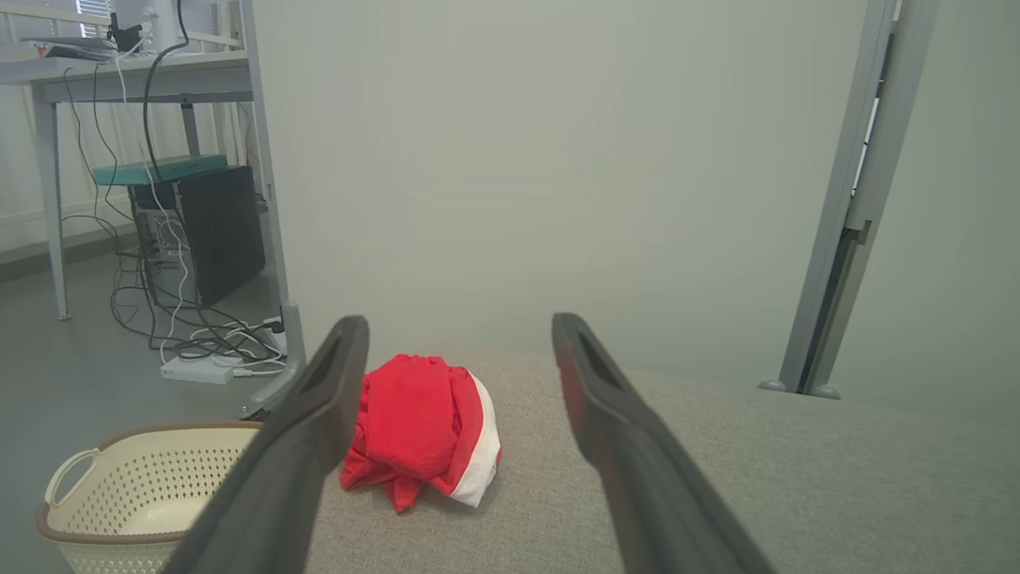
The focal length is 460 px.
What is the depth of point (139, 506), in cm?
71.8
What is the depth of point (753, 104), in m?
0.63
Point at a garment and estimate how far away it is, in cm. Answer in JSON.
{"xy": [422, 429], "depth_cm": 32.1}
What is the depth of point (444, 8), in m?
0.72
